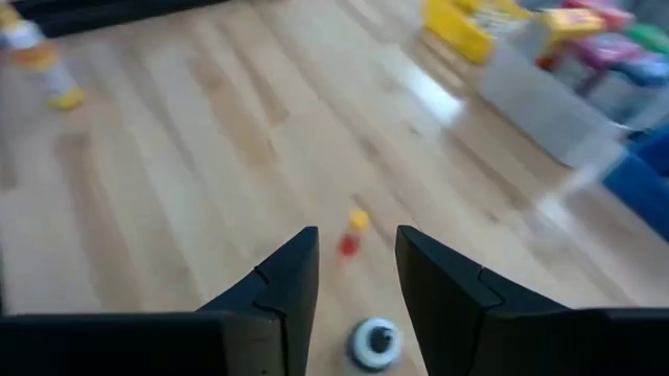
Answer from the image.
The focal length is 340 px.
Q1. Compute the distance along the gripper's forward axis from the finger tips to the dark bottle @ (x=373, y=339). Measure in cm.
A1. 10.3

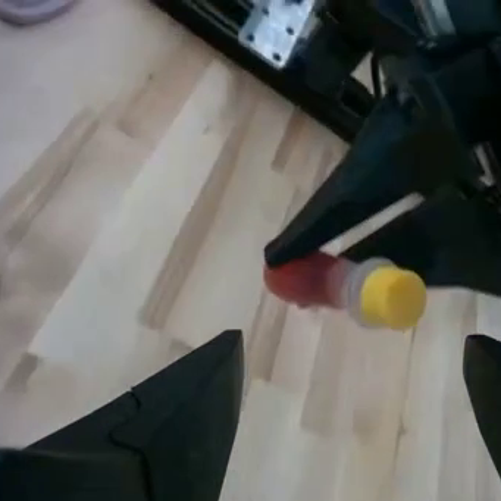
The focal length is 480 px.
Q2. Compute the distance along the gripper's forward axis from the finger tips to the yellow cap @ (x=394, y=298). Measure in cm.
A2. 1.5

